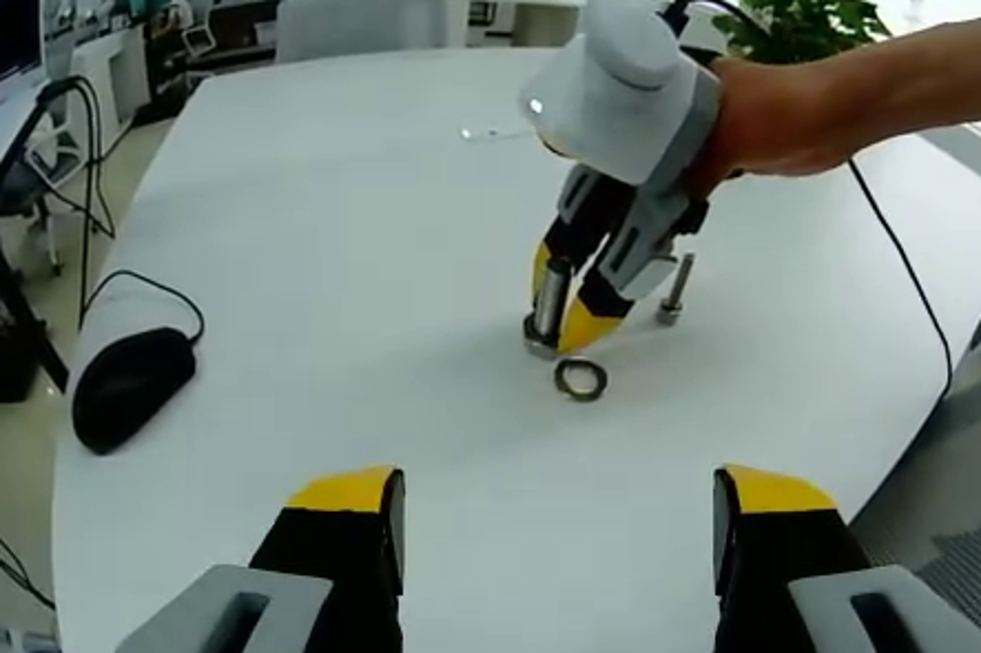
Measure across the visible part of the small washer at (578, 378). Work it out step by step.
True size ≈ 3.6 cm
Endpoints: (553, 370), (606, 388)
Size in pixels = √((606 - 553)² + (388 - 370)²) = 56 px
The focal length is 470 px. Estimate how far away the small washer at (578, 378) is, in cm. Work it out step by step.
Distance from the camera = focal length × true size / size in pixels = 470 × 3.6 / 56 = 30.2 cm
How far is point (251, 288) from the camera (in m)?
0.320
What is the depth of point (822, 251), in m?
0.493
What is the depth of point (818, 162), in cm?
20.2
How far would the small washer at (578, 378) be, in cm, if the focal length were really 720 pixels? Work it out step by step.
Distance from the camera = focal length × true size / size in pixels = 720 × 3.6 / 56 = 46.3 cm
